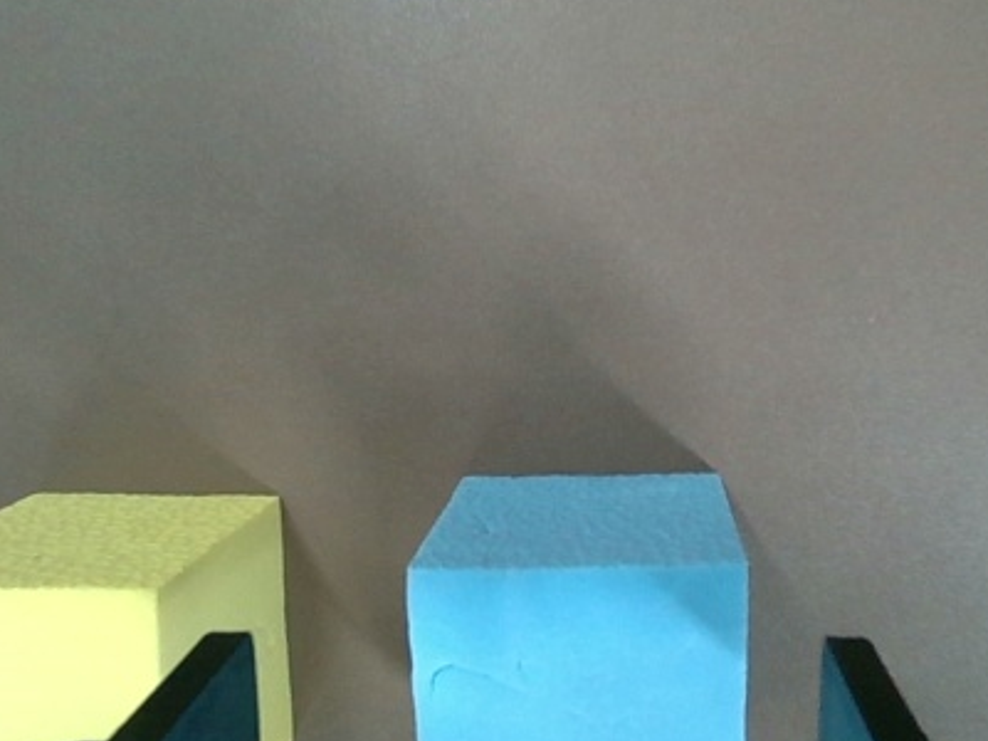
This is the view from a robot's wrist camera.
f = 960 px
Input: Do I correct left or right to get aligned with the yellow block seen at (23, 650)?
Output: It's left for the yellow block seen at (23, 650).
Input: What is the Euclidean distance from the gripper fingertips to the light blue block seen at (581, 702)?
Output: About 8 millimetres.
